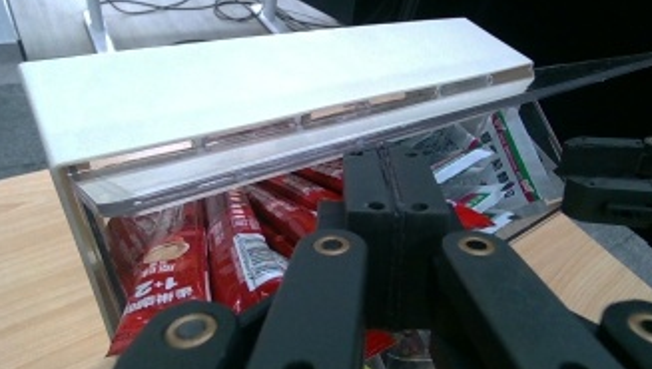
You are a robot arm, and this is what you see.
Operator: Give me the depth of the point at (337, 168).
Robot: 22.3 cm
Operator: How far does the point at (258, 10) lie from the point of view of this shot?
Robot: 220.2 cm
Operator: Give me the depth of the point at (278, 58).
Robot: 21.0 cm
Operator: I'm trying to tell which is farther from the camera, the point at (202, 296) or the point at (631, 200).
Robot: The point at (631, 200)
